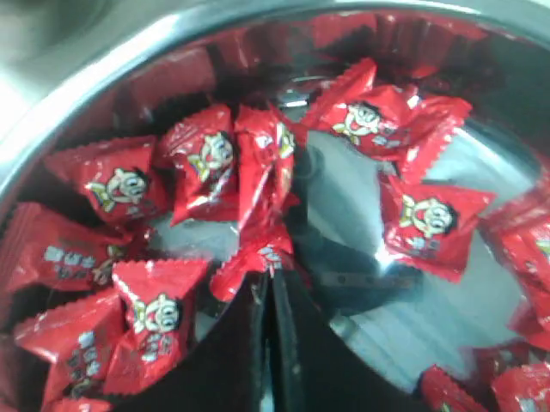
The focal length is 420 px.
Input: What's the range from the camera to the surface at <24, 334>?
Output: Approximately 5.0 in
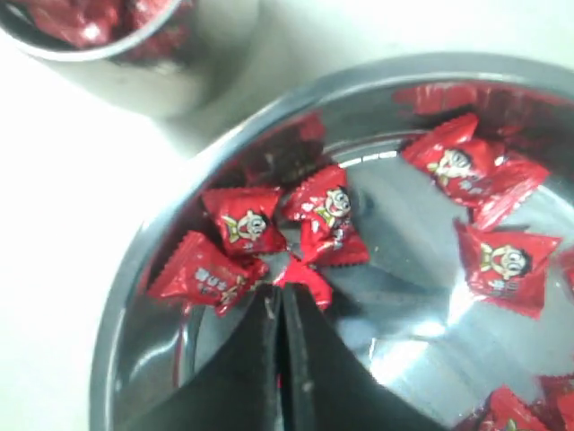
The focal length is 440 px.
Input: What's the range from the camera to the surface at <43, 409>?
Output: Approximately 7.6 in
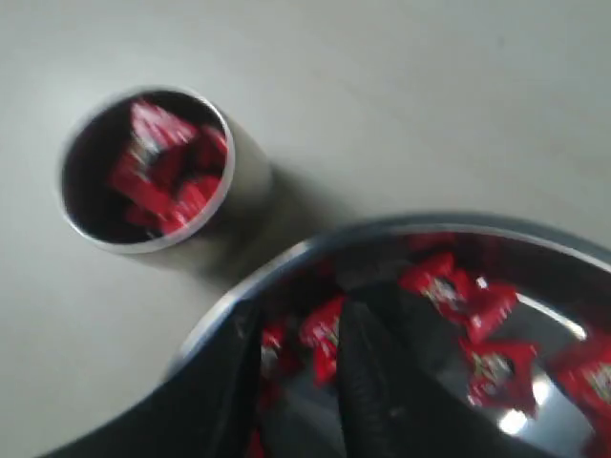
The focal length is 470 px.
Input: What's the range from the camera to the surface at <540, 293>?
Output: Approximately 7.8 in
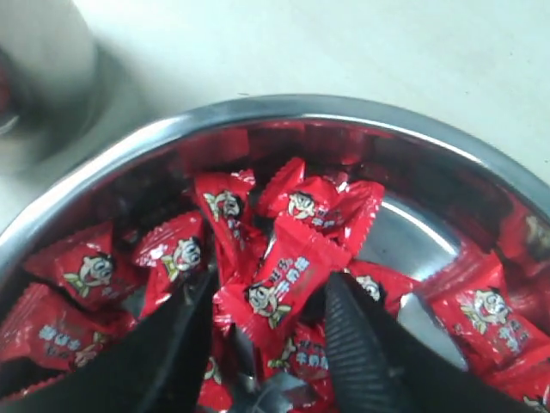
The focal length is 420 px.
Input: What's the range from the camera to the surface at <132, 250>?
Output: Approximately 6.1 in
